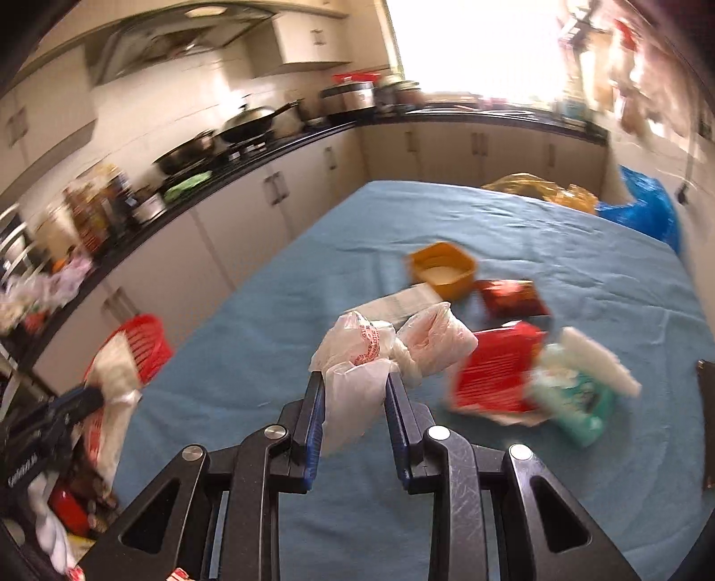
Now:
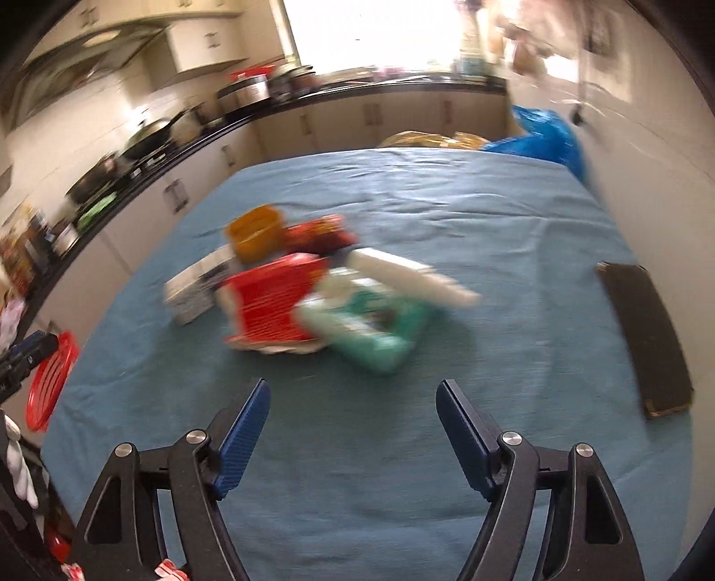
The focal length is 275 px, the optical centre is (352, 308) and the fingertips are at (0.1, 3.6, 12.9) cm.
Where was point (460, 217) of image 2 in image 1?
[614, 300]
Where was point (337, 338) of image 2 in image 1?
[560, 415]
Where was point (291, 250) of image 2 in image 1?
[497, 309]
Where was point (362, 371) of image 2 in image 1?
[565, 442]
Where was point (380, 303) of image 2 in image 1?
[589, 386]
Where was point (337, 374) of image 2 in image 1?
[547, 444]
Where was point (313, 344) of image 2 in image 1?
[534, 416]
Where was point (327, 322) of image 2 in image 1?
[558, 401]
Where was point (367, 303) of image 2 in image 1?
[582, 385]
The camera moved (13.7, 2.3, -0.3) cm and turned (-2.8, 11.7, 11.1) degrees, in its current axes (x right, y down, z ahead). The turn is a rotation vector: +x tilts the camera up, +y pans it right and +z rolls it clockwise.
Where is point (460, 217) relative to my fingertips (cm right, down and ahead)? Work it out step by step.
Same point in image 1: (614, 300)
Lens distortion: too large to triangulate
Depth by eye: about 27.4 cm
Right of the camera: about 11.9 cm
Down from the camera: about -10.0 cm
From the fingertips = (right, down, depth) - fingertips = (11.9, -10.0, 27.4) - (0.1, 3.6, 12.9) = (11.8, -13.6, 14.5) cm
Between the fingers? no
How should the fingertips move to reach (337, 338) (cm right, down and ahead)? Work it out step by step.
Same point in image 1: (560, 415)
Lens distortion: too large to triangulate
Depth by eye: about 17.7 cm
Right of the camera = (x - centre x) * depth / focal length = (337 - 352) * 17.7 / 275 = -1.0 cm
Down from the camera = (y - centre y) * depth / focal length = (338 - 308) * 17.7 / 275 = 1.9 cm
From the fingertips = (right, down, depth) - fingertips = (-1.0, 1.9, 17.7) - (0.1, 3.6, 12.9) = (-1.1, -1.7, 4.8) cm
Between the fingers? no
